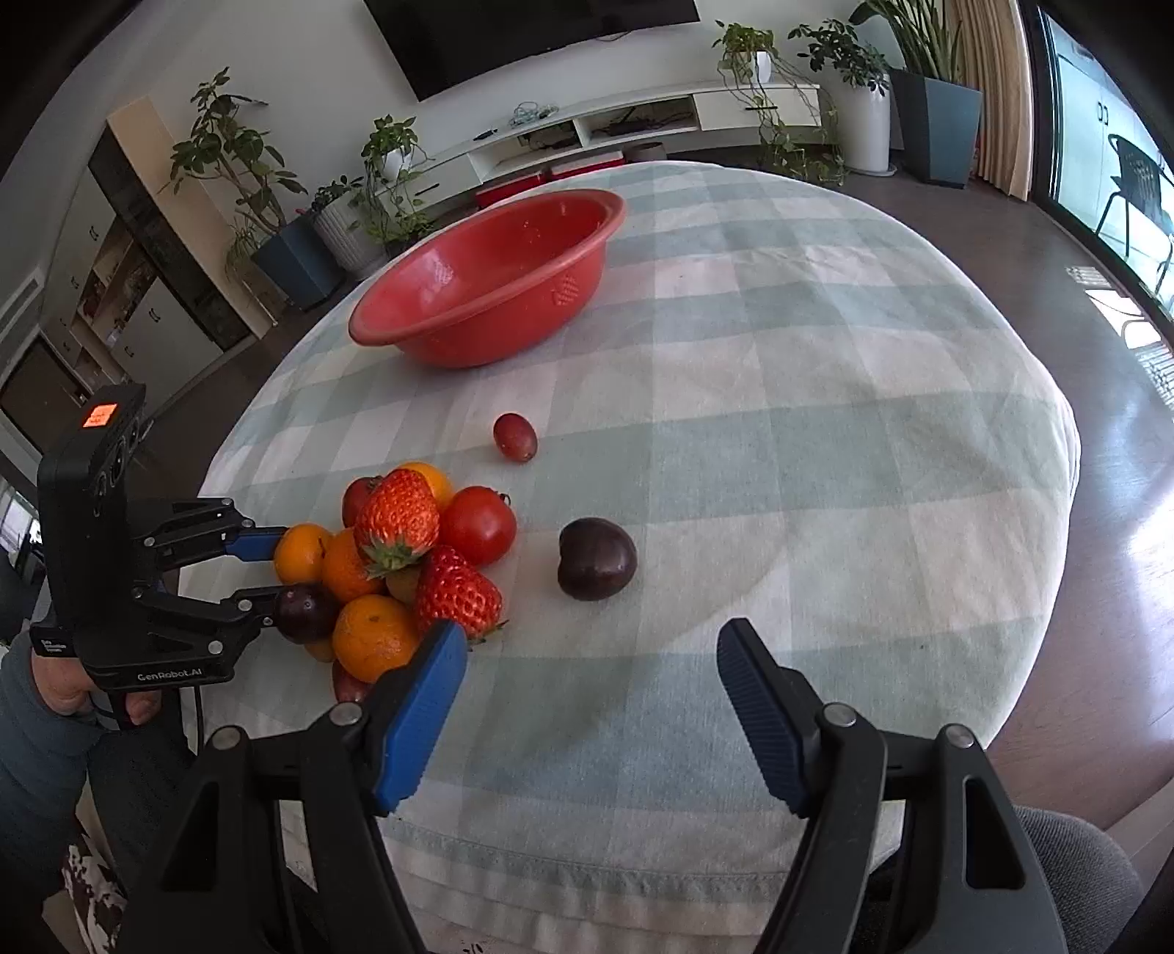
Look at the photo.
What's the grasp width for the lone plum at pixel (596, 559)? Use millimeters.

Maybe 27 mm.

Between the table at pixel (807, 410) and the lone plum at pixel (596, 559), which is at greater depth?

The table, by depth.

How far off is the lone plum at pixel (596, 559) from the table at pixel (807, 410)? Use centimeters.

Straight line: 11.6 cm.

